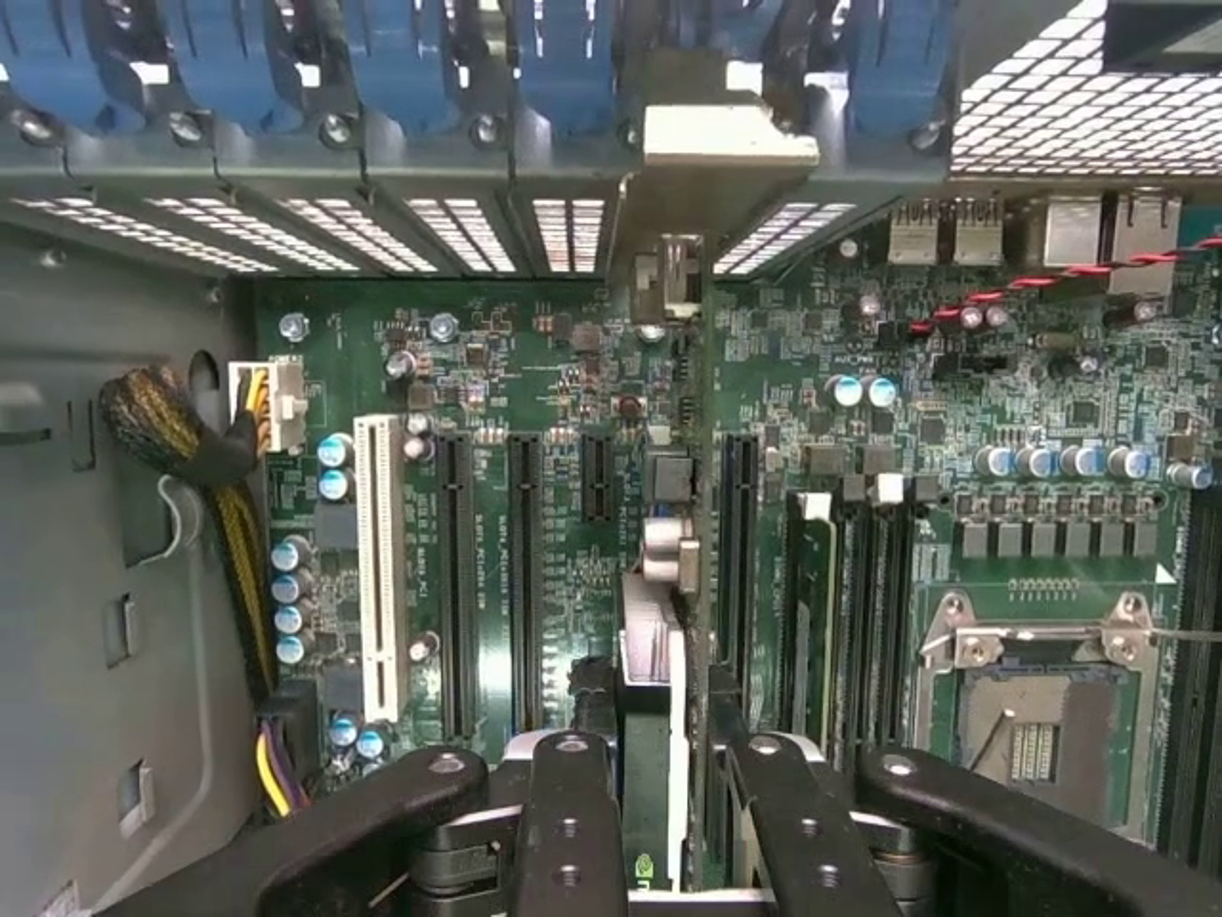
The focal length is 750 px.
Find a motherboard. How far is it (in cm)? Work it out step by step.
Pixel: (951, 495)
Edge pixels: (267, 485), (1183, 543)
Size in the image = √((1183 - 267)² + (543 - 485)²) = 918 px
Physical size ≈ 27.5 cm
Distance from the camera = focal length · physical size / size in the image = 750 · 27.5 / 918 = 22.5 cm
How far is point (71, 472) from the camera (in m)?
0.145
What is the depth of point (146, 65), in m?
0.096
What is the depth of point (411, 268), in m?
0.192
